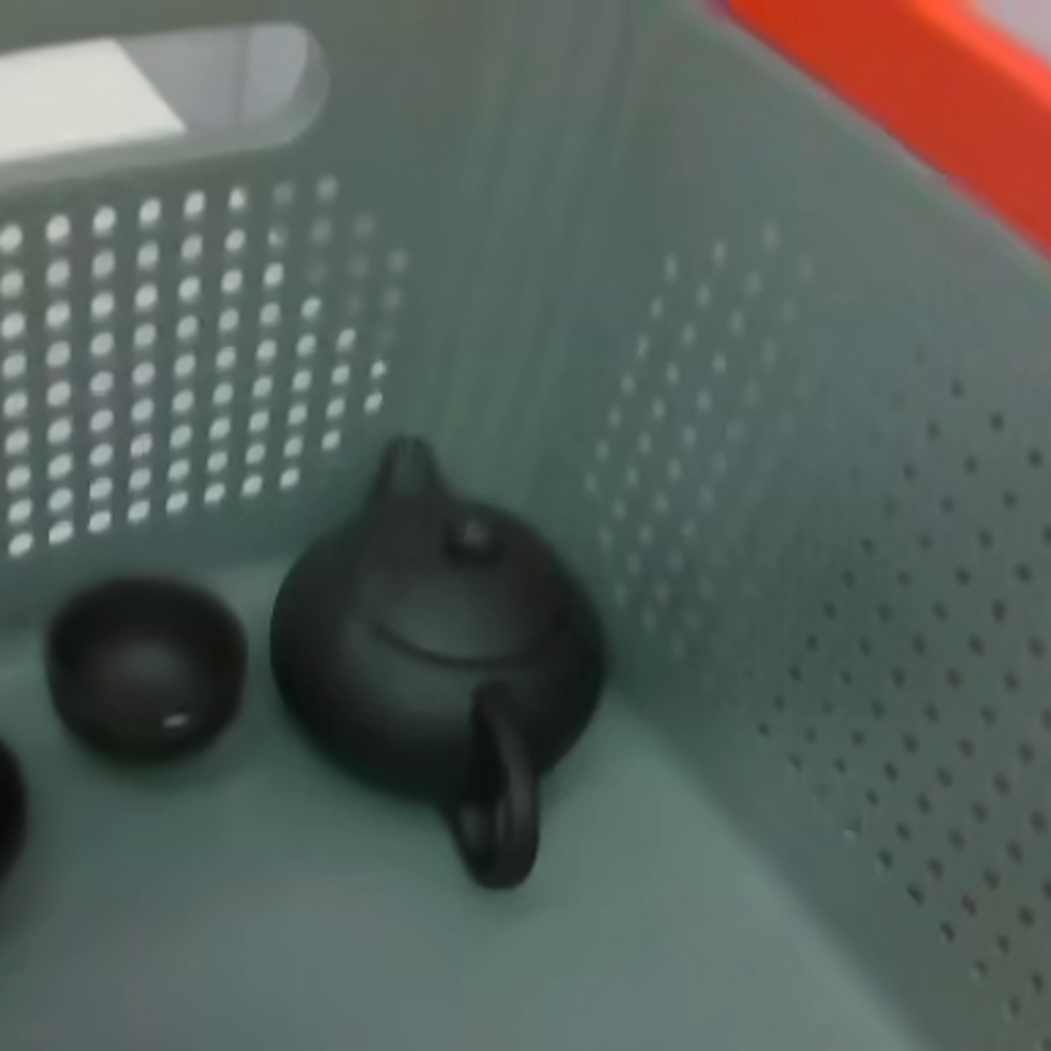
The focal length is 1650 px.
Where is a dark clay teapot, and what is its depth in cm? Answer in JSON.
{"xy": [438, 642], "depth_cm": 38.8}
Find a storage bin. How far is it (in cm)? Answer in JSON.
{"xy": [855, 1011], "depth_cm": 39.4}
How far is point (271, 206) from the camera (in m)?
0.360
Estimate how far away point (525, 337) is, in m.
0.417
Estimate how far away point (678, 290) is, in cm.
37.8
